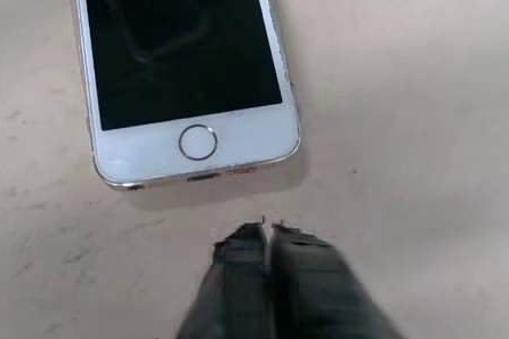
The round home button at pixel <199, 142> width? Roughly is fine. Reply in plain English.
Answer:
A gripper closing on the round home button at pixel <199, 142> needs an opening of about 10 millimeters.
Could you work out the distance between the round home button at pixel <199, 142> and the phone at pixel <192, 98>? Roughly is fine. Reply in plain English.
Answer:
The estimated distance from the phone at pixel <192, 98> to the round home button at pixel <199, 142> is 12 millimeters.
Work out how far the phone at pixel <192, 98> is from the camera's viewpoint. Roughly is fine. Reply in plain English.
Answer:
The phone at pixel <192, 98> is at a depth of 122 millimeters.
